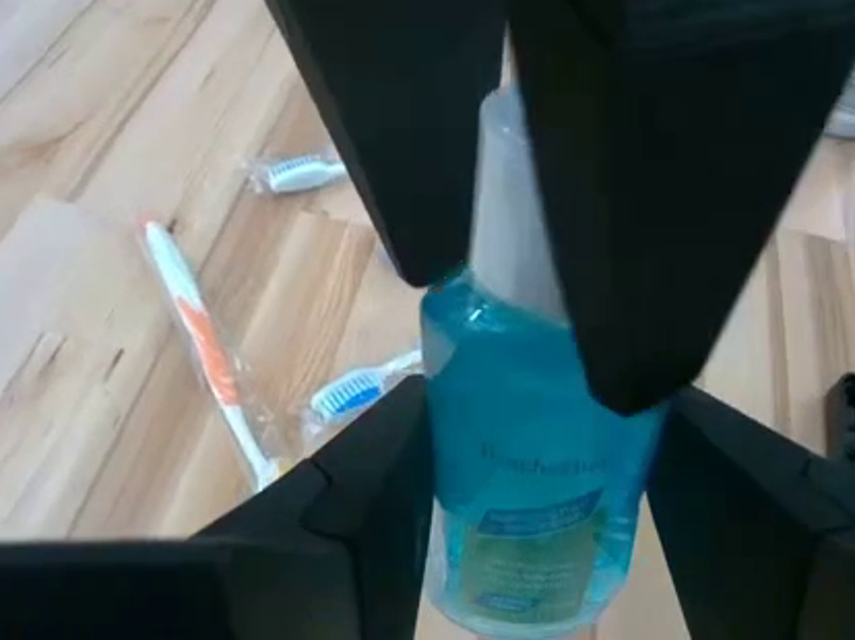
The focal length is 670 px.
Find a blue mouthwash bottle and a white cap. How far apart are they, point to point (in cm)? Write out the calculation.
Blue mouthwash bottle: pixel (544, 461), depth ≈ 8.5 cm
White cap: pixel (511, 265), depth ≈ 7.3 cm
Offset in the image plane ≈ 2.5 cm
Depth offset = 8.5 - 7.3 = 1.2 cm
Straight-line distance = √(offset in the image plane² + depth offset²) = √(2.5² + 1.2²) = 2.8 cm
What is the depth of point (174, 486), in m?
0.272
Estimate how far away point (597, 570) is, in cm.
10.0
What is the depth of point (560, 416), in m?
0.081
